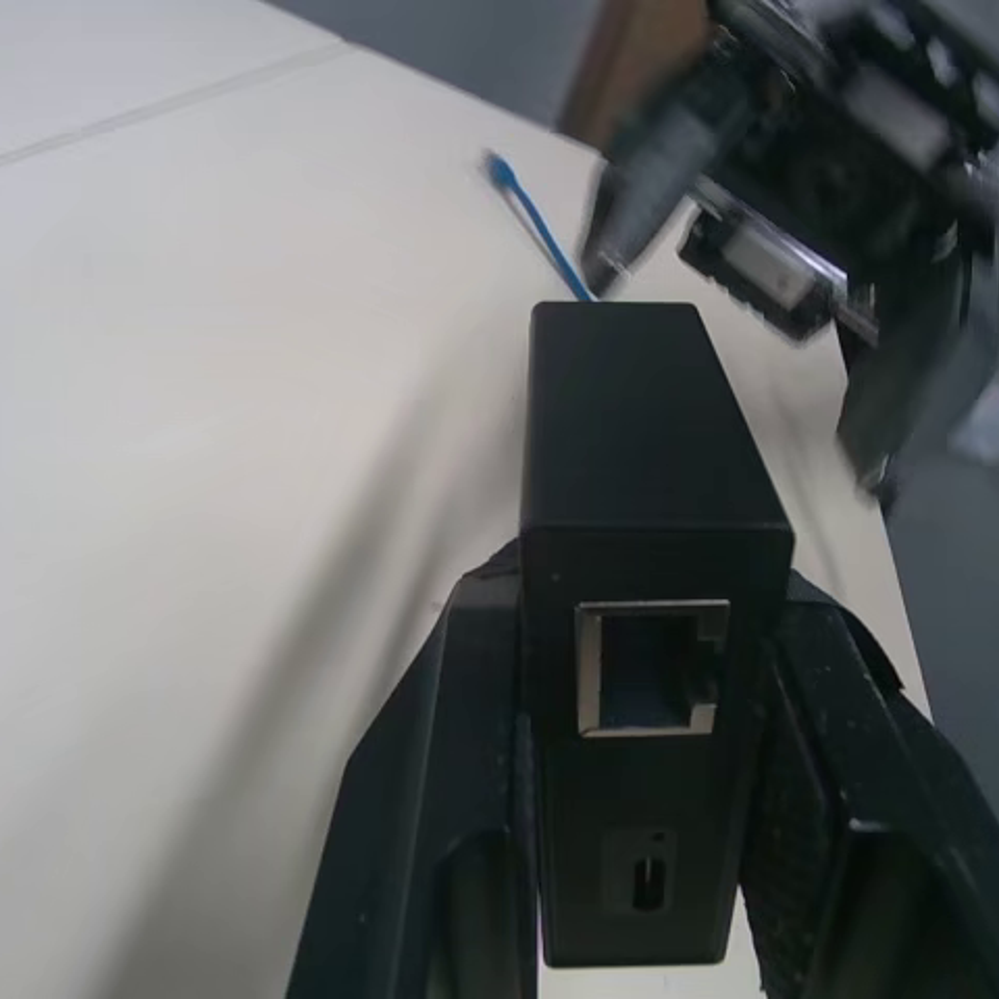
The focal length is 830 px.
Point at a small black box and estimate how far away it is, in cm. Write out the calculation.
Pixel: (656, 535)
Edge pixels: (523, 634), (766, 634)
Size in pixels = 766 - 523 = 243 px
Real size ≈ 2.0 cm
Distance = focal length * real size / size in pixels = 830 * 2.0 / 243 = 6.8 cm
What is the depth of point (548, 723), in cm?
7.1
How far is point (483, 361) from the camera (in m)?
0.327
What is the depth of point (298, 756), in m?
0.180
